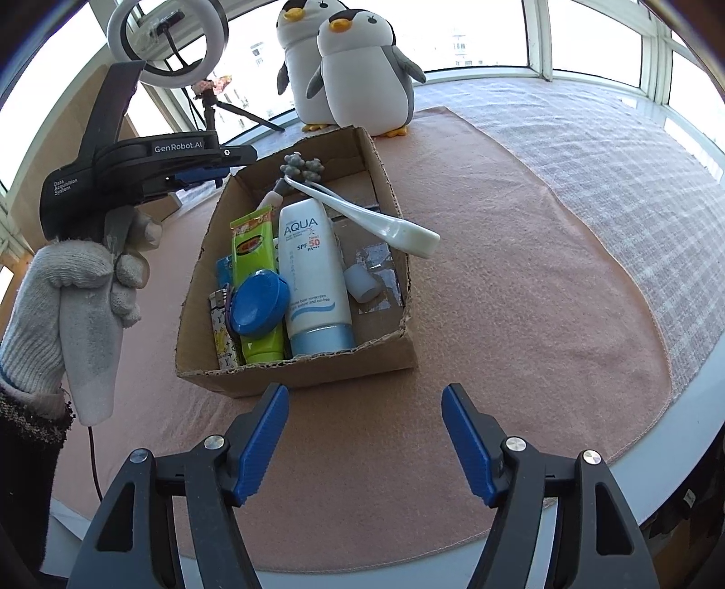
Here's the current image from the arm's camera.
Euclidean the surface at (517, 298)–the surface at (557, 290)	1.5 inches
distance from camera to the surface at (256, 508)	6.4 inches
camera range to the surface at (517, 298)	7.5 inches
the surface at (365, 454) depth (from camera)	6.6 inches
the surface at (557, 290) distance from lens	7.2 inches
closer to viewer the surface at (536, 146) vs the surface at (499, 305)	the surface at (499, 305)
the surface at (356, 421) camera range	7.1 inches
